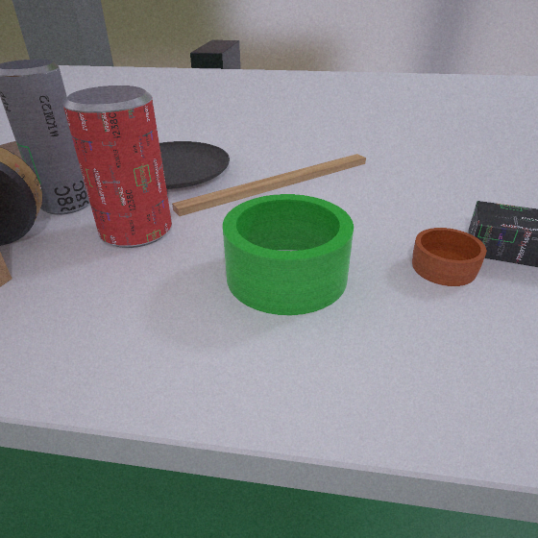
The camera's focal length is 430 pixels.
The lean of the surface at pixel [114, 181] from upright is 0 degrees.
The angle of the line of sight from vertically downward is 55 degrees.
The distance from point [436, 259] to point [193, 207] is 23.3 cm.
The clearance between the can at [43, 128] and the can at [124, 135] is 4.2 cm.
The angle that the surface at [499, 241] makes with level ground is 90 degrees.
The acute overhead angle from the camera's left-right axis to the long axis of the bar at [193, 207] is 32 degrees.
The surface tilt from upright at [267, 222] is 0 degrees.
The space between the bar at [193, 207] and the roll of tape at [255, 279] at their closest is 9.0 cm.
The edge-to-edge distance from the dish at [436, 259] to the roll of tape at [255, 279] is 5.4 cm.
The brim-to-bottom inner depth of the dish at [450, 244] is 1.9 cm.
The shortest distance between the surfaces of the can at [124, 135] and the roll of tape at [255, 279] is 7.4 cm.
